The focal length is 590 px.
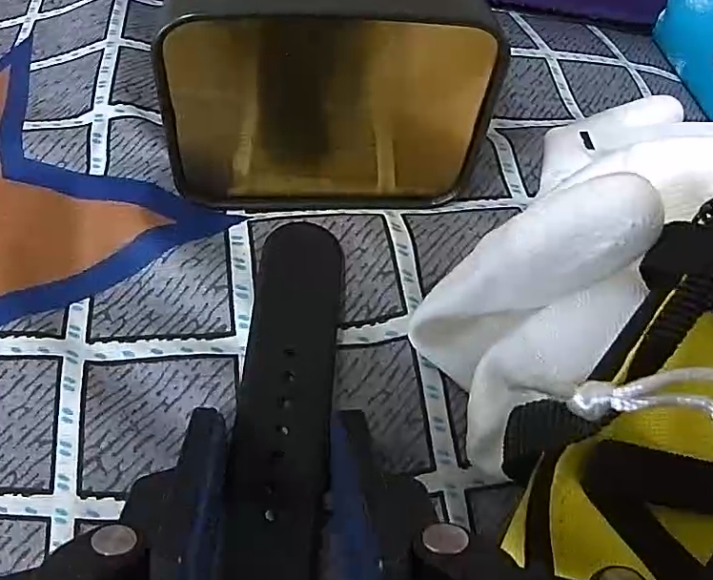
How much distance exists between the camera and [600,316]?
10.9 cm

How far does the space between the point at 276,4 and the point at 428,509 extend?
0.100 meters

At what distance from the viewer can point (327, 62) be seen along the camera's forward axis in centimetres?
12.0

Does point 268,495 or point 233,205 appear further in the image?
point 233,205

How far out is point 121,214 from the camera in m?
0.148

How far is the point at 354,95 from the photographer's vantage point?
5.10 inches

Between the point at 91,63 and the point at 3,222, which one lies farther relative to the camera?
the point at 91,63

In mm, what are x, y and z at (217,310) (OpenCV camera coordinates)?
(-33, 5, 138)

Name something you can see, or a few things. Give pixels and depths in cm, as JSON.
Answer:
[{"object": "bed", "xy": [115, 344], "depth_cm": 12.8}, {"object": "strap", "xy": [287, 383], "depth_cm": 12.6}]

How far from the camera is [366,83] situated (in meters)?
0.127

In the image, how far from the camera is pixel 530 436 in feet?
0.326

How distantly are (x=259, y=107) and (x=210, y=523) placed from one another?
0.298ft

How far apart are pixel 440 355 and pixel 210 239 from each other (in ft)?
0.215

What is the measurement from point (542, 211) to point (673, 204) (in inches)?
1.30

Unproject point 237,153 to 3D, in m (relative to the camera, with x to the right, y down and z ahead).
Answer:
(-0.029, -0.034, 0.142)

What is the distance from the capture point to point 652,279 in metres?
0.098

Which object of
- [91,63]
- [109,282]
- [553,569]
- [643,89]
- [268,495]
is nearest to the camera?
[553,569]

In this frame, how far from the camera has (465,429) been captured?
5.08 inches
